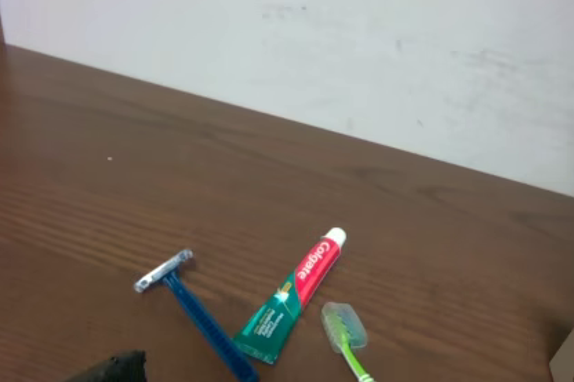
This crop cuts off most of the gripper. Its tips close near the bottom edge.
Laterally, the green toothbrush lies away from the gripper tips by 7 mm left.
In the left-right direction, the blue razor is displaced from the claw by 136 mm left.
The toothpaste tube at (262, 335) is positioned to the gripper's left.
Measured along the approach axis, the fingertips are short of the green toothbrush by 180 mm.
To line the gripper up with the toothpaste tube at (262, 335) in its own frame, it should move 59 mm left and 130 mm down.
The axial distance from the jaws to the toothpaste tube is 157 mm.
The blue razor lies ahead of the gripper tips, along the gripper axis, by 198 mm.
